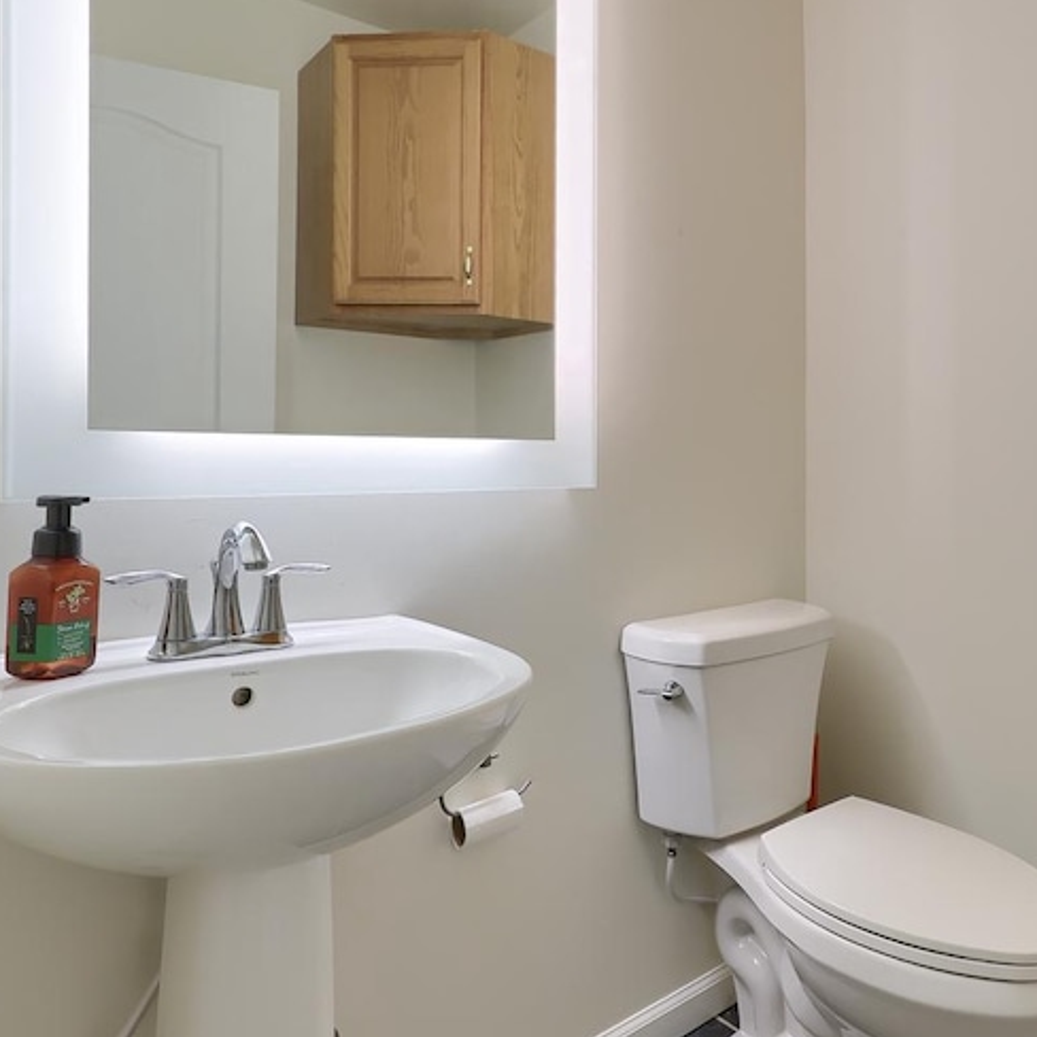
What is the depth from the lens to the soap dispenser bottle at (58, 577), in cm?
89.4
